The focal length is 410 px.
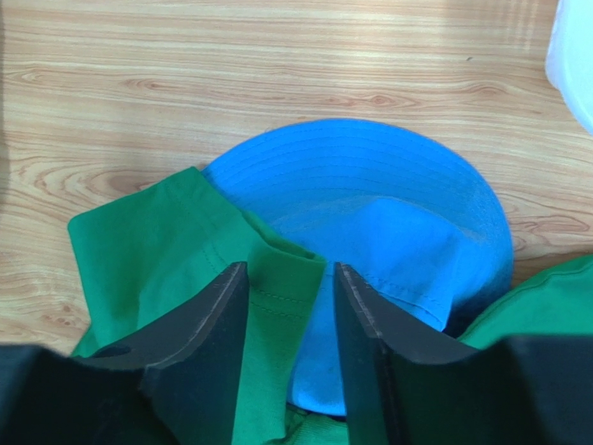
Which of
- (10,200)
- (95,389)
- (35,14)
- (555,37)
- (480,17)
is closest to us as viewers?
(95,389)

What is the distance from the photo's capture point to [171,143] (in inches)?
10.64

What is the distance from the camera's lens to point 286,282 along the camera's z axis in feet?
0.51

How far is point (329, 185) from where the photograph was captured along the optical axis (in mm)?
256

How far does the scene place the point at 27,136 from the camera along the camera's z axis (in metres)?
0.28

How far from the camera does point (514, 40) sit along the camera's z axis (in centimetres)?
23.8

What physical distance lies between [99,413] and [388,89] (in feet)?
0.80

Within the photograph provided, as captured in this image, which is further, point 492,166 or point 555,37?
point 492,166

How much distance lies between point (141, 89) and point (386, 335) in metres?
0.25

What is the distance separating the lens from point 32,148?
28.1cm

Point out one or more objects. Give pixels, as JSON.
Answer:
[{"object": "blue bucket hat", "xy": [367, 197]}]

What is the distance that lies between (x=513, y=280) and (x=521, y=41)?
0.14 m

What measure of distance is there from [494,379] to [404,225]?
0.15 meters

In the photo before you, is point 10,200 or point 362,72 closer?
point 362,72

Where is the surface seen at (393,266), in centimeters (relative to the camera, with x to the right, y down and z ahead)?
(4.1, 1.9, 17.5)

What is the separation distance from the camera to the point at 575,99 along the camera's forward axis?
0.15 metres

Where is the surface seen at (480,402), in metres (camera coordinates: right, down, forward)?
(0.017, 0.017, 0.039)

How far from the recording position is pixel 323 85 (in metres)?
0.25
